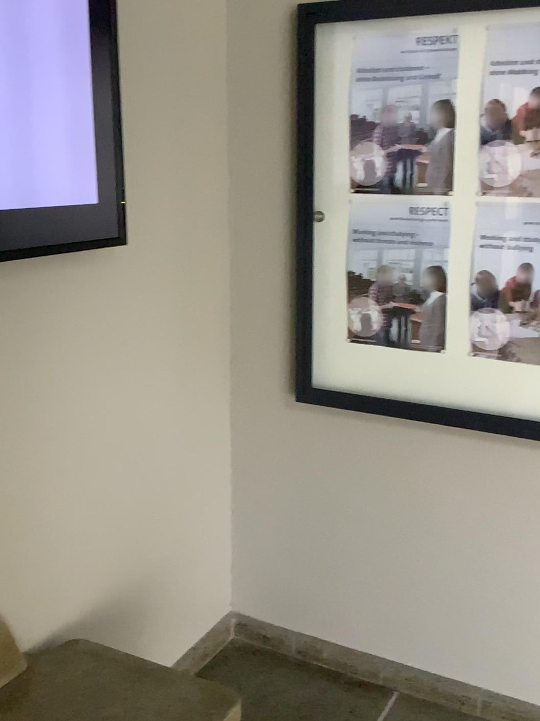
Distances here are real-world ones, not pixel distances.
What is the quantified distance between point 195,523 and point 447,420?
0.86 m

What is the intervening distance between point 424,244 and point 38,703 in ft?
4.75

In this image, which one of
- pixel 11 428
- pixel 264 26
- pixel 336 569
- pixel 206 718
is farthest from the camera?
pixel 336 569

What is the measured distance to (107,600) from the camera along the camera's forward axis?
223 cm

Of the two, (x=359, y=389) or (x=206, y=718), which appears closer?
(x=206, y=718)

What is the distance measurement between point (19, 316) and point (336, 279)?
0.91 metres

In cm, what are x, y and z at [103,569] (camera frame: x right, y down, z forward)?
(-44, 55, 220)

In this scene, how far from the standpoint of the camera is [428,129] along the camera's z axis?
2119 mm

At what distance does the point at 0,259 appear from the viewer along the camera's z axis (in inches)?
67.0

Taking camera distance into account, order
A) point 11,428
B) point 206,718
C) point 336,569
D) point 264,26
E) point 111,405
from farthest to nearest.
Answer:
point 336,569
point 264,26
point 111,405
point 11,428
point 206,718

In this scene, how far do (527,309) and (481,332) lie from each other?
139 millimetres

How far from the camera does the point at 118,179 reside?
6.62ft

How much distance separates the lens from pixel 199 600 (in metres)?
2.67

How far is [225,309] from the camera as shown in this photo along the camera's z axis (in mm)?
2490

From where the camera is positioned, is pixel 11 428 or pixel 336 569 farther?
pixel 336 569

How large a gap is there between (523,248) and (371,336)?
0.51 m

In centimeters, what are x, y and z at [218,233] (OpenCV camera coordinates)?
(-16, -38, 243)

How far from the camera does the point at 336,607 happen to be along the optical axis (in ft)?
8.55

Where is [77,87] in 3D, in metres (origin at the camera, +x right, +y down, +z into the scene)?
(-0.42, -0.59, 1.76)

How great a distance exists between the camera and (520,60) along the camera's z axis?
1.96 m

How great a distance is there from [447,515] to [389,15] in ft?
4.57

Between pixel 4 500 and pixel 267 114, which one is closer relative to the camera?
pixel 4 500

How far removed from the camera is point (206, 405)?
2.54m
